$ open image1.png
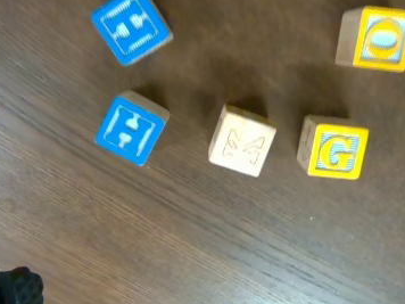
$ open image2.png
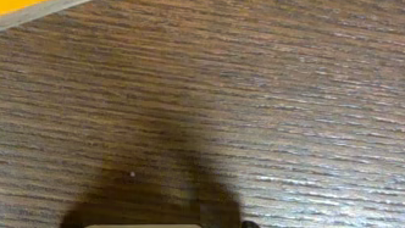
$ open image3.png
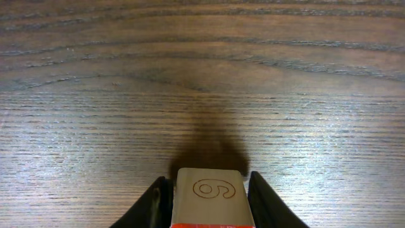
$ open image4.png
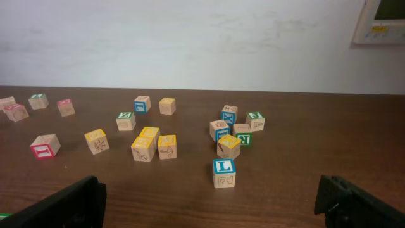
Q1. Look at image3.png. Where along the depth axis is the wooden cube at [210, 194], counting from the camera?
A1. About 81mm.

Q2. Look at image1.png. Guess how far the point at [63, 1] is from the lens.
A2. About 223mm.

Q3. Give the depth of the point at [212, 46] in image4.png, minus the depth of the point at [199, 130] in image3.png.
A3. 489mm.

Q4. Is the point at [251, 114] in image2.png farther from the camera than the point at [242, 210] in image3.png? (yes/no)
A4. Yes.

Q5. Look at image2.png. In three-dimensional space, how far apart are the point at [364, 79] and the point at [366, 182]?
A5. About 26mm.

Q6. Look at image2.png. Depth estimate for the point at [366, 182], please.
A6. About 106mm.

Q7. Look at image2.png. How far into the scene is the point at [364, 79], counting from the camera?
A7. About 100mm.

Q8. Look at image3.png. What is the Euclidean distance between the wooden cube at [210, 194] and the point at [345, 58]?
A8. About 75mm.

